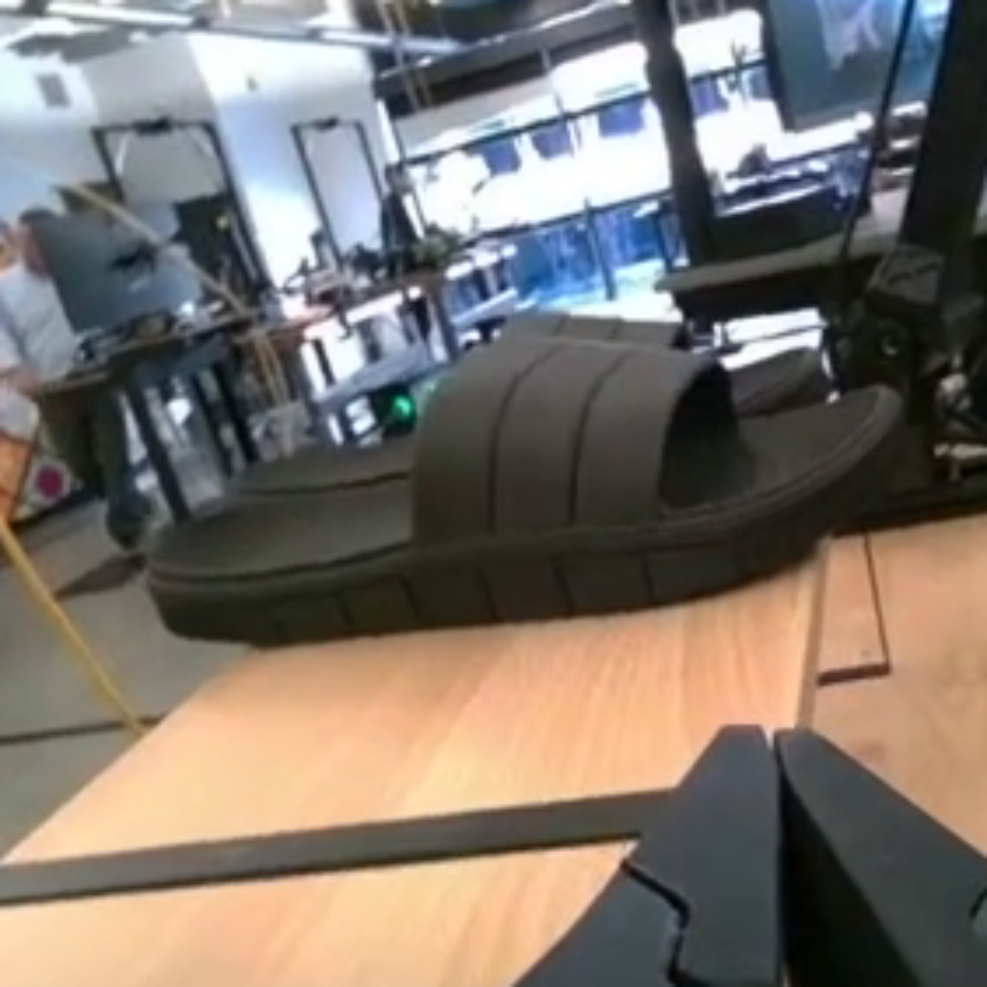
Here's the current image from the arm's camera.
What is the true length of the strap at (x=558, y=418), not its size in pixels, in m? 0.105m
